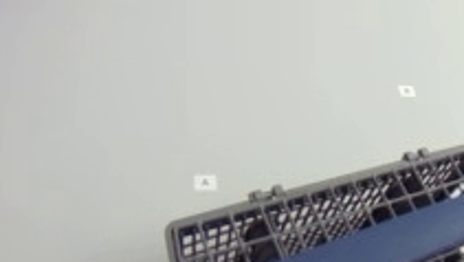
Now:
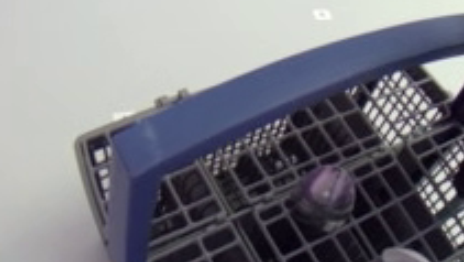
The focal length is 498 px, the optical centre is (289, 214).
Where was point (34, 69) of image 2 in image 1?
[115, 115]
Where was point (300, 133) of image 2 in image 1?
hidden
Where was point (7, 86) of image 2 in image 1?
[87, 129]
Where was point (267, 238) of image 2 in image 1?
out of view
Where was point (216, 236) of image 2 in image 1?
out of view
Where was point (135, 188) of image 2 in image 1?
out of view
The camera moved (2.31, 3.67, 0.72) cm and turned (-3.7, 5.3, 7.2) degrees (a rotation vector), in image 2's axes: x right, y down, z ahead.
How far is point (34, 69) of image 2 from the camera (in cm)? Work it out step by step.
In image 1: (115, 115)
Lens distortion: too large to triangulate
Depth ≈ 38.4 cm
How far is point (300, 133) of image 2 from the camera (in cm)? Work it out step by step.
In image 1: hidden, so can't triangulate
Depth ≈ 26.4 cm
